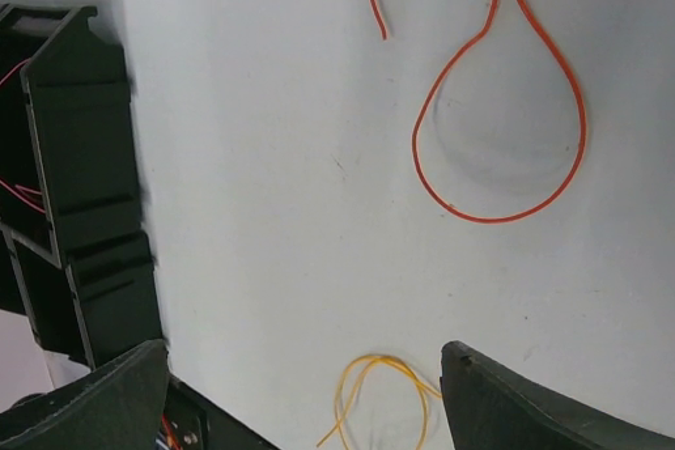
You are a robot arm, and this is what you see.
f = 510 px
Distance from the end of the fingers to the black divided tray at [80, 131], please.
The black divided tray at [80, 131] is 30.1cm away.
